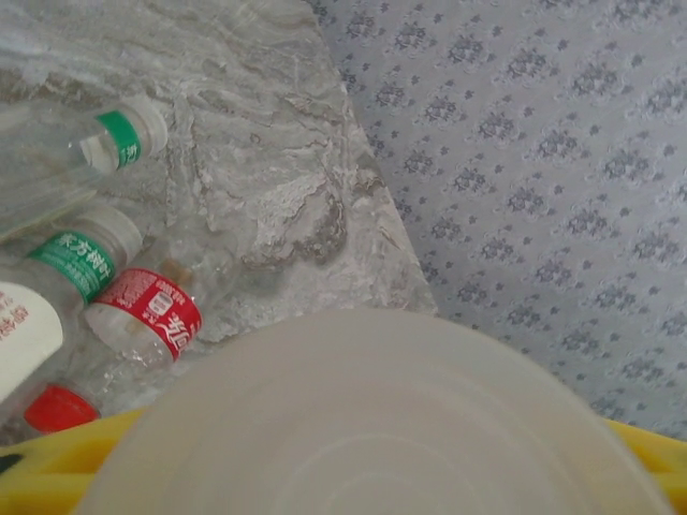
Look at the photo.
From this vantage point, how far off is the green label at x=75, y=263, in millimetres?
229 millimetres or so.
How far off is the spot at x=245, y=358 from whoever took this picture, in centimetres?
The spot at x=245, y=358 sits about 6 centimetres away.
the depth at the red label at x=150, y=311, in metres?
Looks like 0.24 metres.
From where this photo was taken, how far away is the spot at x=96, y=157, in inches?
The depth is 10 inches.
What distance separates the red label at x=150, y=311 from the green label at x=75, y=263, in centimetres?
Close to 5 centimetres.
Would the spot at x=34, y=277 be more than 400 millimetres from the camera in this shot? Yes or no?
no
